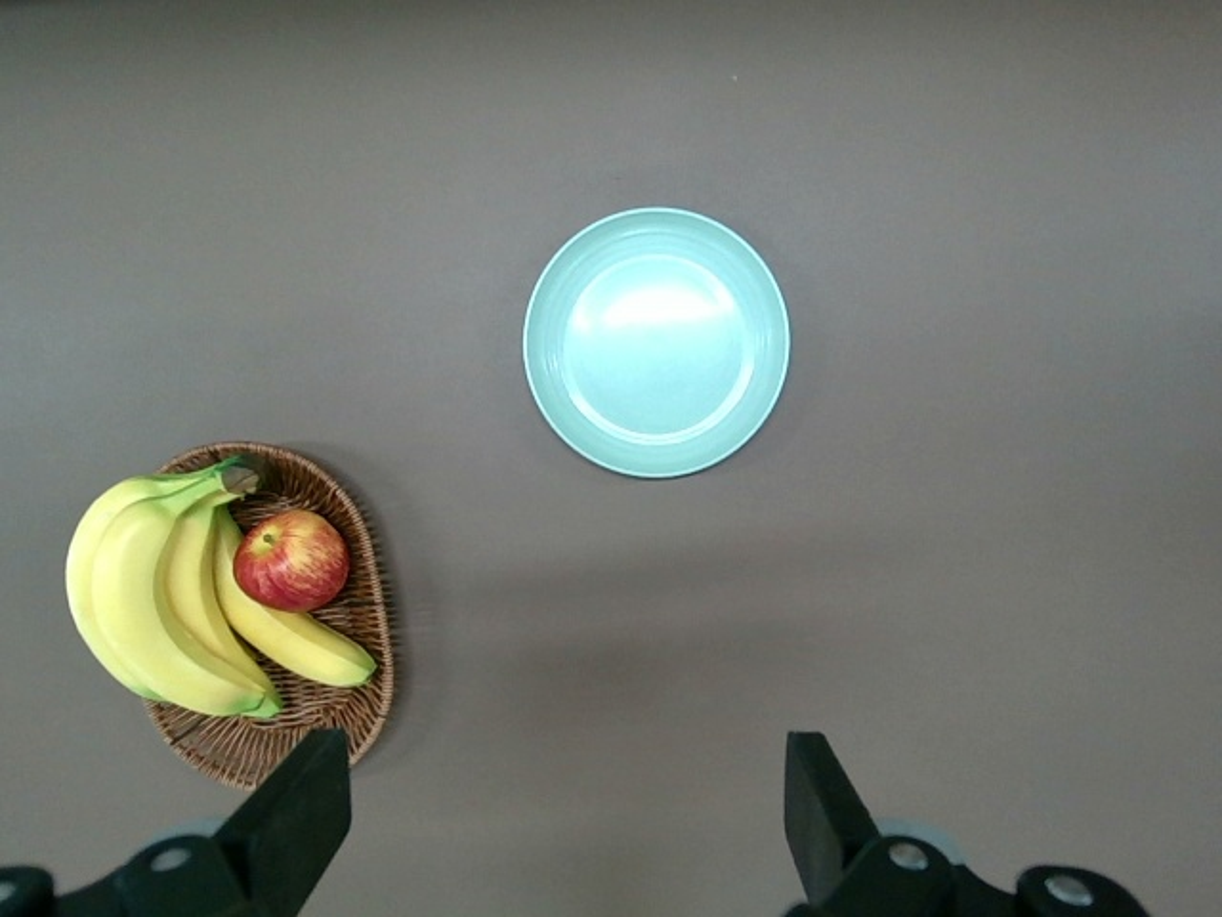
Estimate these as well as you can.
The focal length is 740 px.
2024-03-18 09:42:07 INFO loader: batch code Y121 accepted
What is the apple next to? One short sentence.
The apple is next to the bananas.
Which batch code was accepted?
Batch code Y121
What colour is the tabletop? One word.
Grey
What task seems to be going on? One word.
Grasping
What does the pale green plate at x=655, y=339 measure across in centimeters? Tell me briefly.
Maybe 19.9 cm.
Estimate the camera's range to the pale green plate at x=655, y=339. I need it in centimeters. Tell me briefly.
Roughly 56.7 cm.
